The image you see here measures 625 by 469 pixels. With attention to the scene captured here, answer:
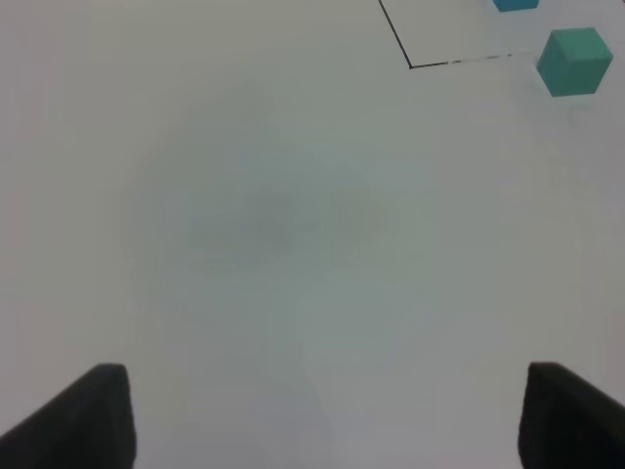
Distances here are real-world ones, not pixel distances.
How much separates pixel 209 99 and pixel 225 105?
15 mm

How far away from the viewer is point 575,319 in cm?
40.0

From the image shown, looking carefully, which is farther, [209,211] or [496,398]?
[209,211]

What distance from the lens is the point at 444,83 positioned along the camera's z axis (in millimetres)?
534

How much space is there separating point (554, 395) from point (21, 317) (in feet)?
1.157

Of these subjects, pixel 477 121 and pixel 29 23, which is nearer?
pixel 477 121

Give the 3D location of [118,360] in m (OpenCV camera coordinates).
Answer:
(-0.121, 0.074, 0.361)

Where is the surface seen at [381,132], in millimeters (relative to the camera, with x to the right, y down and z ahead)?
(53, -88, 493)

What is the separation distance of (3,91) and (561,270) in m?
0.458

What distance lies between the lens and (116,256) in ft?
1.326

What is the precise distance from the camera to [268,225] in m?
0.428

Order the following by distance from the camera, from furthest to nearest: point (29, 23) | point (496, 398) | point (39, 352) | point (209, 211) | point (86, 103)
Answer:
1. point (29, 23)
2. point (86, 103)
3. point (209, 211)
4. point (39, 352)
5. point (496, 398)

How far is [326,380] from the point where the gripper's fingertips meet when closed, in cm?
24.6

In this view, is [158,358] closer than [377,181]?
Yes

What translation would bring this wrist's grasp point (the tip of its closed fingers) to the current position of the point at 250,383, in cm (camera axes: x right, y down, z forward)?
(-4.4, 5.8, 23.5)

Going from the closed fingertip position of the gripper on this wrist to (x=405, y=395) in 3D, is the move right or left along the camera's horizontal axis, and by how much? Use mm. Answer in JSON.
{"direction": "right", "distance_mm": 50}

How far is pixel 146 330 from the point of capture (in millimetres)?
374

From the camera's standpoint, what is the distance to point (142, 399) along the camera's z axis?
10.1 centimetres

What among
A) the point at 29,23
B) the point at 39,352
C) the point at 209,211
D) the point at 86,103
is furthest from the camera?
the point at 29,23

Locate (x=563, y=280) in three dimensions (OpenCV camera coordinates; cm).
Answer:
(17.2, 3.0, 41.9)

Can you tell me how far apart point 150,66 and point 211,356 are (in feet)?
0.923

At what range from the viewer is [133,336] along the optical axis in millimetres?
371

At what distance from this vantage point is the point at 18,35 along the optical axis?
0.533 meters

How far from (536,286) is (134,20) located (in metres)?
0.426

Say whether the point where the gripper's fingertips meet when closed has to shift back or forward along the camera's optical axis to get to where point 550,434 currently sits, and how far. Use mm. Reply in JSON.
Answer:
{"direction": "back", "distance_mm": 32}

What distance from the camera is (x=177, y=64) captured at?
0.524 metres

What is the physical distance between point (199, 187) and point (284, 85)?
0.438 feet
